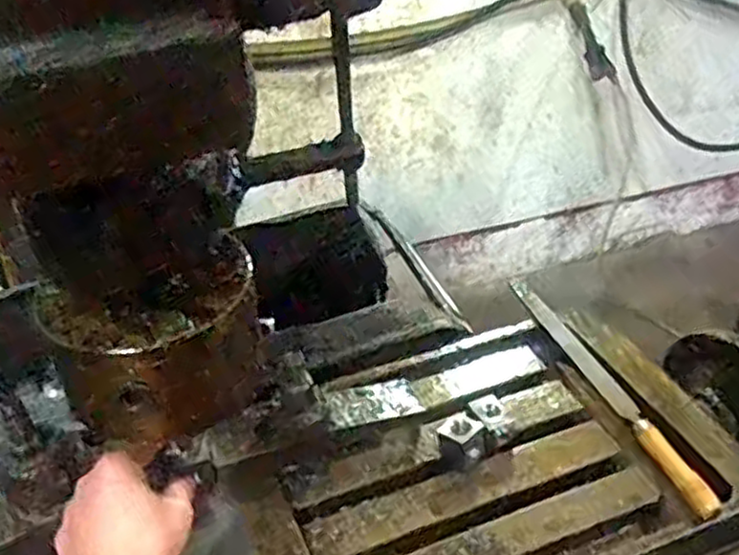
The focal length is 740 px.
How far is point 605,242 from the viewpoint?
2.260 m

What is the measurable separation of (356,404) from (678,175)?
6.256 ft

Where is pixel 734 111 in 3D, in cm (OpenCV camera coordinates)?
(103.2, -47.0, 213.5)

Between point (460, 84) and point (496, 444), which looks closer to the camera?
point (496, 444)

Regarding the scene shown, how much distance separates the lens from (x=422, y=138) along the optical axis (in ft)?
6.038

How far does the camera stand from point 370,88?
1690 mm

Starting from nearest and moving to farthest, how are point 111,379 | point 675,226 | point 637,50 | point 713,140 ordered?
point 111,379, point 637,50, point 713,140, point 675,226

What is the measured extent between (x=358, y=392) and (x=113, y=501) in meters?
0.204

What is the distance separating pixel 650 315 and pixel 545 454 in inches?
67.50

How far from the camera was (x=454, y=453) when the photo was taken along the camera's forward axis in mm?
563

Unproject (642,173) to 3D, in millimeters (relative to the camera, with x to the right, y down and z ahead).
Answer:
(792, -301, 2178)

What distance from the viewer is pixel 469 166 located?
194.8 cm

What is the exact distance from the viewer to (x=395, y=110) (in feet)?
5.757

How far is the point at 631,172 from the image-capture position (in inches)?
85.27

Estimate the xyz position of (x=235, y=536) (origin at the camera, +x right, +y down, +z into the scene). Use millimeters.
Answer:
(-91, 175, 498)

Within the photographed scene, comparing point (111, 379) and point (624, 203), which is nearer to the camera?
point (111, 379)

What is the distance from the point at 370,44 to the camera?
5.334 feet

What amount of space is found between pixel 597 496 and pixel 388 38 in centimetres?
130.6

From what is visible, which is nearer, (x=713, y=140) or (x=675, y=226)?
(x=713, y=140)

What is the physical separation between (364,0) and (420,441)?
382 mm

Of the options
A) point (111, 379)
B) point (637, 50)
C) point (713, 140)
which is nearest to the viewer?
point (111, 379)

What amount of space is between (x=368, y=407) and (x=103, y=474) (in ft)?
0.651

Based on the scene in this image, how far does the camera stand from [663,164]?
2171mm
